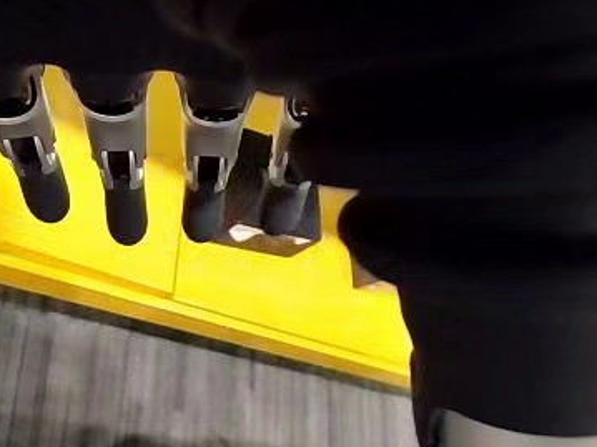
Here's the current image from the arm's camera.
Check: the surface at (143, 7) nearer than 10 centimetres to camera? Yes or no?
yes
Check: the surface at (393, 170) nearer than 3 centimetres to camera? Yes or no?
no
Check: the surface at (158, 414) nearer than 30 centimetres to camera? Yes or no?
no
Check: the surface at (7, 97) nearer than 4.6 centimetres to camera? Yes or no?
no
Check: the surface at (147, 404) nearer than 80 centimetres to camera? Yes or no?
yes
